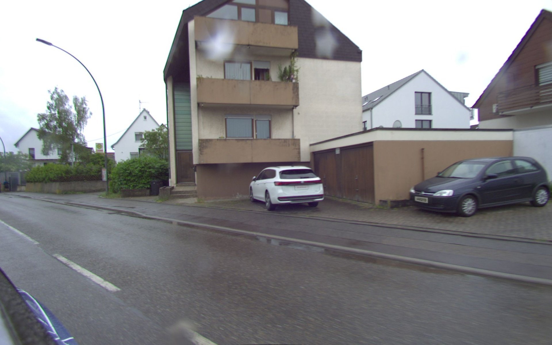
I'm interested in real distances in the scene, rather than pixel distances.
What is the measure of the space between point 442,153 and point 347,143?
10.7 feet

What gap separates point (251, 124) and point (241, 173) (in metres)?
2.62

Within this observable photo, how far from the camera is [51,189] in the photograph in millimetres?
27354

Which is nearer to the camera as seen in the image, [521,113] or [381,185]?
[381,185]

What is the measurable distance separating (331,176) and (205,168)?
5.98 metres

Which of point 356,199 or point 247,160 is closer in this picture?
point 356,199

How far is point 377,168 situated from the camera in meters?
9.57

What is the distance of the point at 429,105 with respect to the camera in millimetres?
30147

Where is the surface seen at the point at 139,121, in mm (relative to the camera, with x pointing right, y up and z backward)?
(-17671, 6452, -38270)

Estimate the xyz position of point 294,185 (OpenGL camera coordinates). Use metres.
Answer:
(0.73, -0.42, -9.03)

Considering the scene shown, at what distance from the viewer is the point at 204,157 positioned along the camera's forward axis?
42.1 feet

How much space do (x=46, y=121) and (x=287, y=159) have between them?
45.9 meters

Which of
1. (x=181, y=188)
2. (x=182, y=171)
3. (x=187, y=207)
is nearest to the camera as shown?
(x=187, y=207)

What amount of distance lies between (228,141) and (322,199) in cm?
593

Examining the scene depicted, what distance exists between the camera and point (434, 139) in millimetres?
10030

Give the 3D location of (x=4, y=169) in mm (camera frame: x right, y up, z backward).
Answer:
(-40069, 241, -42990)

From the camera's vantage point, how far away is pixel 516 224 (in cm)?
624

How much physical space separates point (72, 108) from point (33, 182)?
15.3m

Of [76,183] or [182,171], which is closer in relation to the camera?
[182,171]

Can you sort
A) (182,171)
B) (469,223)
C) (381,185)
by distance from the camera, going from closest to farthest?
(469,223) < (381,185) < (182,171)

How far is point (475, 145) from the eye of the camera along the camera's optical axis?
34.4 ft

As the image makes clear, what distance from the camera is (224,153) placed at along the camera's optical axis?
42.9 feet

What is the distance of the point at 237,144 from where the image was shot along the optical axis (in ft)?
43.4
